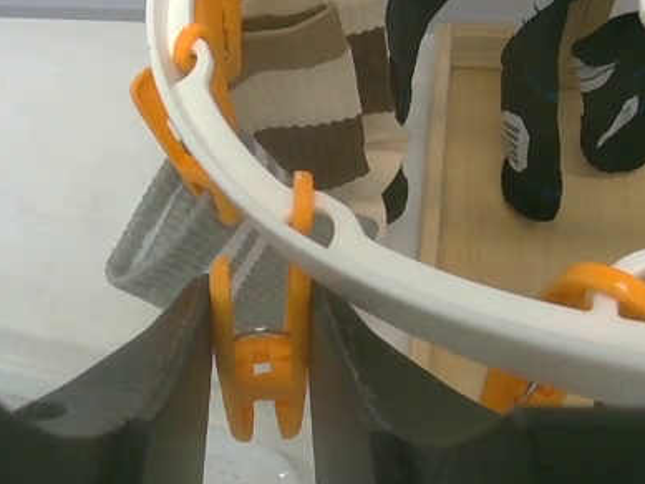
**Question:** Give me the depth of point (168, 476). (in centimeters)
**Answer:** Approx. 8 cm.

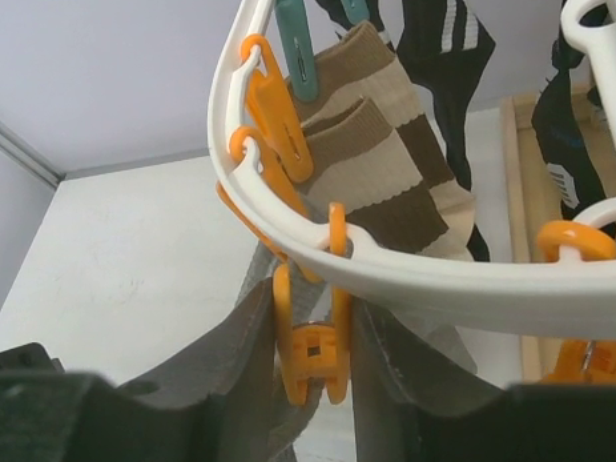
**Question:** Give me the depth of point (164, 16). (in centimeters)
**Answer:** Approx. 69 cm.

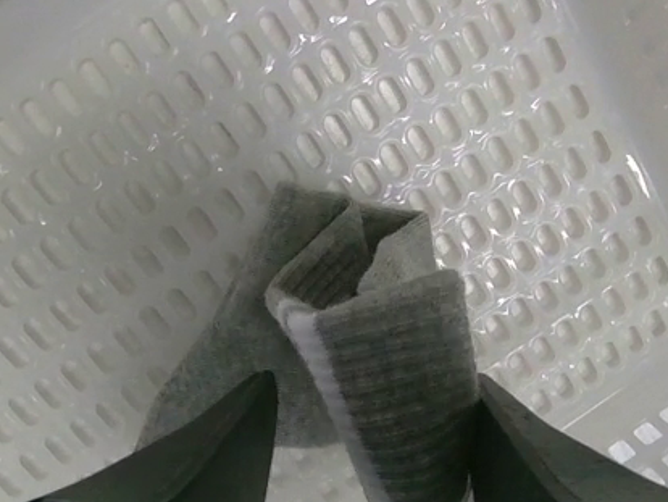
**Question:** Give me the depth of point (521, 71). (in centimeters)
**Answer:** Approx. 19 cm.

